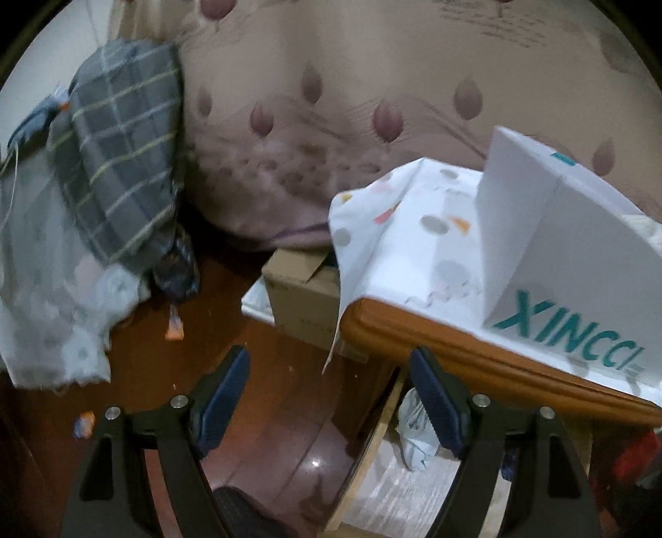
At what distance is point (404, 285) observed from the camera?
0.592ft

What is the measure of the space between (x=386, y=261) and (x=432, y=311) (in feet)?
0.190

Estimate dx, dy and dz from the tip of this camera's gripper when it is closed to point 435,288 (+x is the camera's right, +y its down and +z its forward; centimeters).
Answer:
(7.8, -3.0, 4.8)

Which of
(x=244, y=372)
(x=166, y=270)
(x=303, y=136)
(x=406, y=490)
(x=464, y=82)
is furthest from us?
(x=166, y=270)

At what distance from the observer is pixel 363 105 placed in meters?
0.386

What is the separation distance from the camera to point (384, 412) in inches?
10.19

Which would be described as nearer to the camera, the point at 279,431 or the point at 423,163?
the point at 423,163

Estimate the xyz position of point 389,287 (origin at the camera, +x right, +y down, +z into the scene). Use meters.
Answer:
(0.042, 0.004, 0.180)

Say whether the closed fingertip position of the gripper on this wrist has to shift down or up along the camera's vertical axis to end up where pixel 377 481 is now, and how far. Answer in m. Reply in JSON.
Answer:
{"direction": "down", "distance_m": 0.219}

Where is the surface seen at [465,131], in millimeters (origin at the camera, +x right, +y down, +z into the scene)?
(247, -275, 361)

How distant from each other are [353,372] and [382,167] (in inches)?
19.59

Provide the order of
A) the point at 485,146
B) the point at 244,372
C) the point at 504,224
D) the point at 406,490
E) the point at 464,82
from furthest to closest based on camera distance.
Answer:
1. the point at 485,146
2. the point at 464,82
3. the point at 406,490
4. the point at 504,224
5. the point at 244,372

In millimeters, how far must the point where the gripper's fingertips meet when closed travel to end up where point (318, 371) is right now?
546

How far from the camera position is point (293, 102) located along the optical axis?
1.385 feet

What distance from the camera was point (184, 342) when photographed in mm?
682

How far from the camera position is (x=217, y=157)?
55.5 centimetres

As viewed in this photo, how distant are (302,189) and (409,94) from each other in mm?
322

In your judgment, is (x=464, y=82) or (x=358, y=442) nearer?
(x=464, y=82)

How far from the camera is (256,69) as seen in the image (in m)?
0.381

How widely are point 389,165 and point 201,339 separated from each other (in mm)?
692

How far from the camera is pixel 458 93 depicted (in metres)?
0.312

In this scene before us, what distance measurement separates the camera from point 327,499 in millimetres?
405

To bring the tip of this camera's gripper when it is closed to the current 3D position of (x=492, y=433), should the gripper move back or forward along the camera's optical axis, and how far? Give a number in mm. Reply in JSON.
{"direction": "back", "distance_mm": 77}

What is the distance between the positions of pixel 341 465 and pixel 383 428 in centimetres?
33.4

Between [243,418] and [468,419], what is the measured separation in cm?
61.1

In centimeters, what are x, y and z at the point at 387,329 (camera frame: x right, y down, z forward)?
(3.8, 3.1, 16.3)

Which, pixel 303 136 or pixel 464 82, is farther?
pixel 303 136
